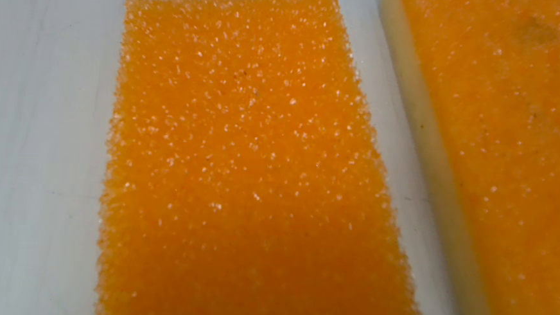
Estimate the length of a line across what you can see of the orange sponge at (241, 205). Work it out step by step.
Physical size ~ 6.6 cm
Edges: (101, 225), (387, 186)
Apparent size = sqrt((387 - 101)**2 + (225 - 186)**2) = 289 px
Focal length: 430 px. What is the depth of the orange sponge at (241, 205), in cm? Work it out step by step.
Distance = focal length * physical size / apparent size = 430 * 6.6 / 289 = 9.8 cm
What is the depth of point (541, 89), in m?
0.119
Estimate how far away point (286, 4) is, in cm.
13.5
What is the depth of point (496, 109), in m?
0.116
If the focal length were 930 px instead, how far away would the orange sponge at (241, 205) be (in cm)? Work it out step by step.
Distance = focal length * physical size / apparent size = 930 * 6.6 / 289 = 21.2 cm
